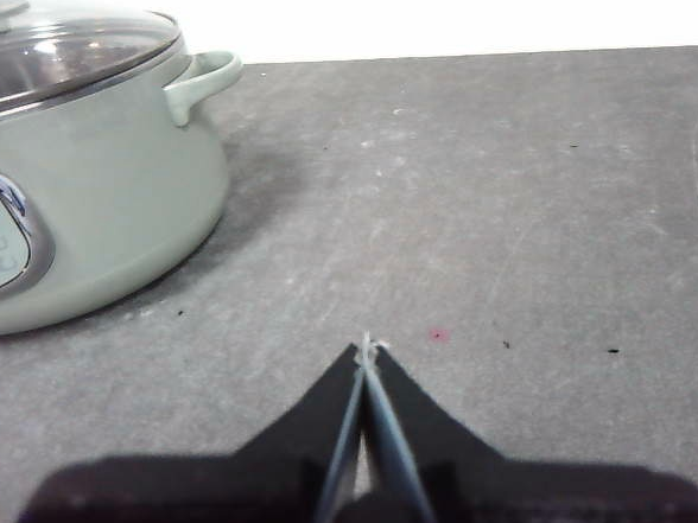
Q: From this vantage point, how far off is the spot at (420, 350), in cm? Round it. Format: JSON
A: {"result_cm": 29}
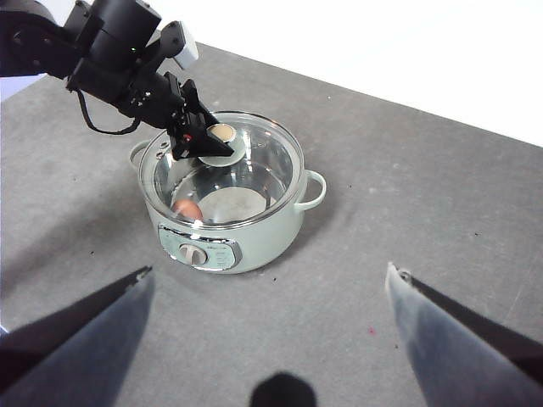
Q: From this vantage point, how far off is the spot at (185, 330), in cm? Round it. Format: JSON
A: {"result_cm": 54}
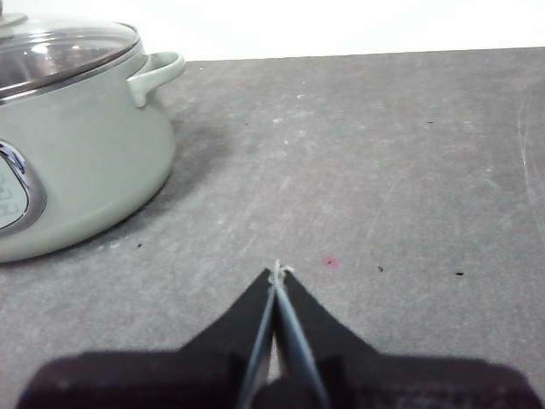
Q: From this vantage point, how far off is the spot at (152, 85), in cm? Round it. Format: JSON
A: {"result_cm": 32}
